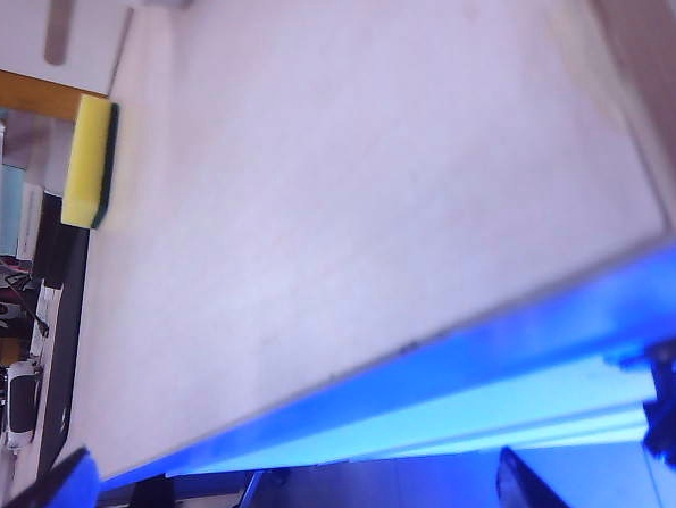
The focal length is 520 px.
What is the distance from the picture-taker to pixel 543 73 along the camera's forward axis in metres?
0.062

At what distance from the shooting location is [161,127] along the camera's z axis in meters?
0.281

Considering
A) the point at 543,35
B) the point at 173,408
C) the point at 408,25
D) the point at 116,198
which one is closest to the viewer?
the point at 543,35

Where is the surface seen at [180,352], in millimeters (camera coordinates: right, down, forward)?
(-57, 36, 188)

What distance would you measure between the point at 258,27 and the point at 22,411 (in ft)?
3.316

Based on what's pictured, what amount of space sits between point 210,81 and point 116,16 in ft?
1.212

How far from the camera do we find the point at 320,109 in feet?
0.372

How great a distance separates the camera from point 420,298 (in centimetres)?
7.6

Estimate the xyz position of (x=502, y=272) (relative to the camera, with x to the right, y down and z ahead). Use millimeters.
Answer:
(20, 2, 64)

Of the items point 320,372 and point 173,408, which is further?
point 173,408

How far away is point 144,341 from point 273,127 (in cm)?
15.0

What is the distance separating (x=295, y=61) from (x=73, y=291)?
1.890 feet

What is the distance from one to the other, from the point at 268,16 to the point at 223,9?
5.7cm

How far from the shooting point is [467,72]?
0.074 meters

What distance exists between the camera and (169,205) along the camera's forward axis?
23.7cm

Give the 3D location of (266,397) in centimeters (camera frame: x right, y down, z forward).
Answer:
(-1.6, 3.3, 12.0)

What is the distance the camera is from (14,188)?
649mm

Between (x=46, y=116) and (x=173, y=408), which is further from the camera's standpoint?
(x=46, y=116)

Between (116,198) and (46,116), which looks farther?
(46,116)

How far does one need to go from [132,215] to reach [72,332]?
0.289 meters

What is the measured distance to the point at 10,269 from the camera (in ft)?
4.142

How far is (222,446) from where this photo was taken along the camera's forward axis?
0.167 meters

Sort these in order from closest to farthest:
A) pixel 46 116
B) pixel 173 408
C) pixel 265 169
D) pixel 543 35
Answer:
pixel 543 35
pixel 265 169
pixel 173 408
pixel 46 116
